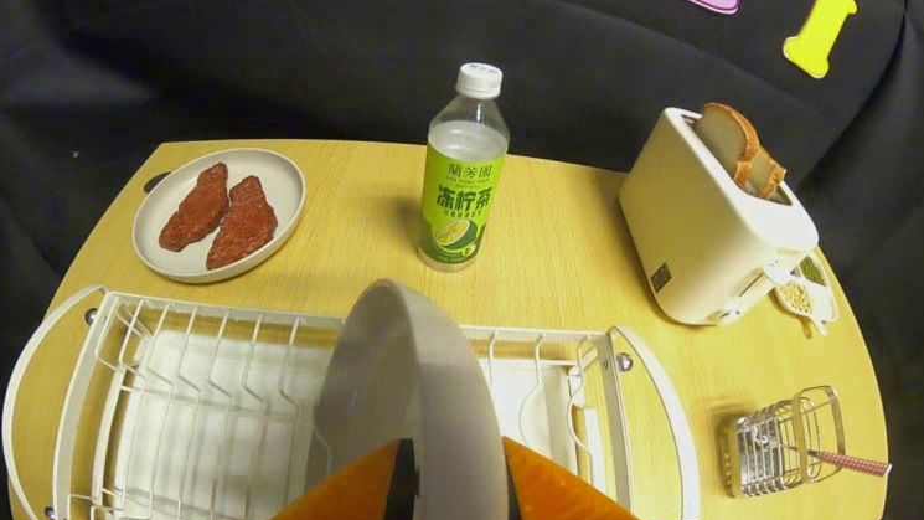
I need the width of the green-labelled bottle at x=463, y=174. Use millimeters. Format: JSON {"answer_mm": 57}
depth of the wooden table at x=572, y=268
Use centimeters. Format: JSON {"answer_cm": 39.4}
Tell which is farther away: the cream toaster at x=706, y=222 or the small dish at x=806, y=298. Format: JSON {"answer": "small dish"}
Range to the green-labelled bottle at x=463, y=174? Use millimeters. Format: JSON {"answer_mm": 283}
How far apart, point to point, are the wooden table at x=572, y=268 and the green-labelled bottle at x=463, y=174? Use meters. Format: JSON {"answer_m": 0.173}
